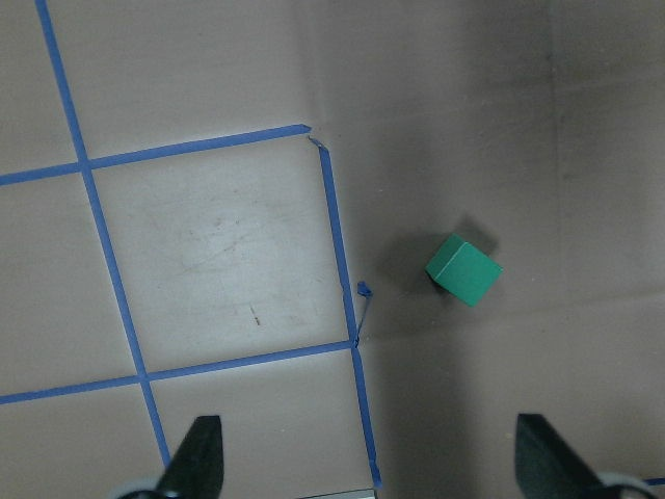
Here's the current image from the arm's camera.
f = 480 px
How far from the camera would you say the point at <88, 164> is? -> 19.0 in
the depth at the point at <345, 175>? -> 19.5 in
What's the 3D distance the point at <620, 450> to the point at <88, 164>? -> 26.9 in
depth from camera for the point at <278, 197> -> 19.6 in
